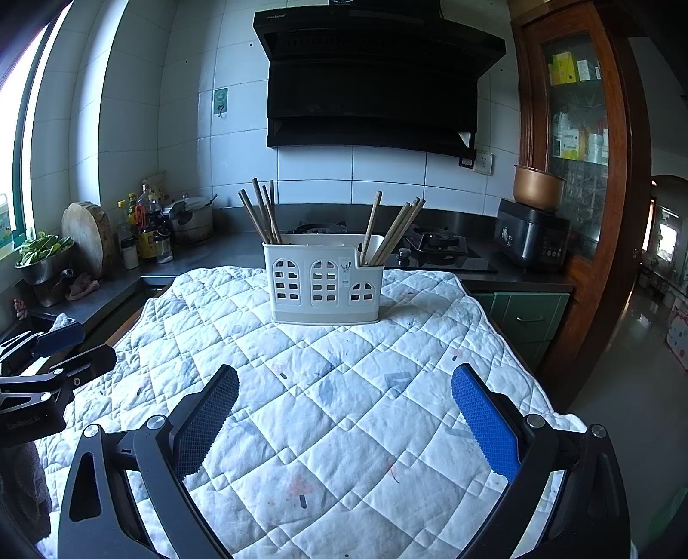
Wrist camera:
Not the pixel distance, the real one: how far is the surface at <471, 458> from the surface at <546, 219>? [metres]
0.853 metres.
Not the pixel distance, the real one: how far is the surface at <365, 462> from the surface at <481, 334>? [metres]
0.314 metres.
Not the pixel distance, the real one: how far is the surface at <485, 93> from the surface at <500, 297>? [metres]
1.000 metres.
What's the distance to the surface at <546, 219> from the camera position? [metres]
0.692 metres.
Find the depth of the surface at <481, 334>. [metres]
0.426 metres.
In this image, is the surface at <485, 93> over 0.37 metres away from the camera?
Yes.
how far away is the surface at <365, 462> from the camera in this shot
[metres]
0.229 metres.
